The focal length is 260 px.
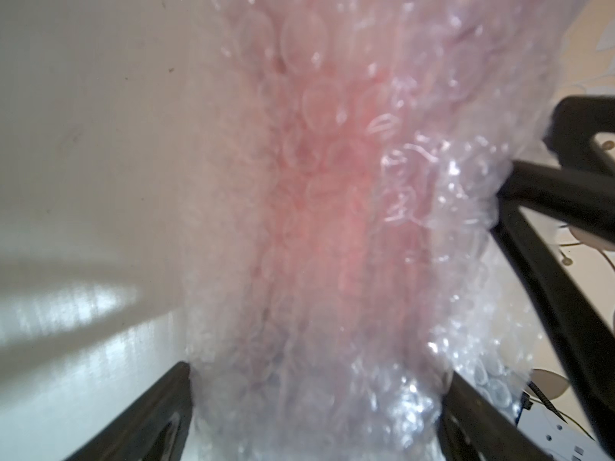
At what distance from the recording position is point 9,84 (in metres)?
0.070

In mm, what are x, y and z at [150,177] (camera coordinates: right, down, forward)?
(-59, -19, 98)

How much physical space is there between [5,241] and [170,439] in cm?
7.5

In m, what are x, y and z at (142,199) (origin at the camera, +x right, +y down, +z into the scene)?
(-0.062, -0.011, 0.098)

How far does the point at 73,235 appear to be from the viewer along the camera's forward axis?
87 millimetres

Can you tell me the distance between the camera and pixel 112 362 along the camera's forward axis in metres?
0.105

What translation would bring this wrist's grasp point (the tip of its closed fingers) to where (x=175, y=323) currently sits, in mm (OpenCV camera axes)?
(-61, -10, 22)

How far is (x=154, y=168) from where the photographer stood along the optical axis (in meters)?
0.098

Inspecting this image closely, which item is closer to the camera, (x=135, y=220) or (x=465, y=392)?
(x=465, y=392)

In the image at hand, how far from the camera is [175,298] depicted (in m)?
0.115

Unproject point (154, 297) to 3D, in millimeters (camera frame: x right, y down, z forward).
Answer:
(-64, 26, 109)

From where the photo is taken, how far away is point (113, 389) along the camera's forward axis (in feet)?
0.353

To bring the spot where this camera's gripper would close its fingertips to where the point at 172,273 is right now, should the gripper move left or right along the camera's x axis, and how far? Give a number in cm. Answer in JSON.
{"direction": "left", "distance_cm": 6.0}

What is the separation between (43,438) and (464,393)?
147 mm

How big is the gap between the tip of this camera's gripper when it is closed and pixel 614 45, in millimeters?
780

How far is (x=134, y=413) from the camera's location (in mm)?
70

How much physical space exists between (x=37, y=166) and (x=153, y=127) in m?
0.034

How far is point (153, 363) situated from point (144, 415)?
0.053 metres

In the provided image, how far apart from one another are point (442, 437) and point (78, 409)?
0.134 meters

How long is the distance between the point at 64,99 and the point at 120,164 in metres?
0.021

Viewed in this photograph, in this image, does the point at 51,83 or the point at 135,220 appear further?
the point at 135,220

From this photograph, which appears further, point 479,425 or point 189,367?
point 189,367

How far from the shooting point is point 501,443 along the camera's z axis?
6.0 cm

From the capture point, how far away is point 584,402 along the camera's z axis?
77 mm

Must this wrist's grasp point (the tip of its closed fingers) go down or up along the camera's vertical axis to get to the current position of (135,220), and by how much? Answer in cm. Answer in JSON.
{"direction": "up", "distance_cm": 5.3}
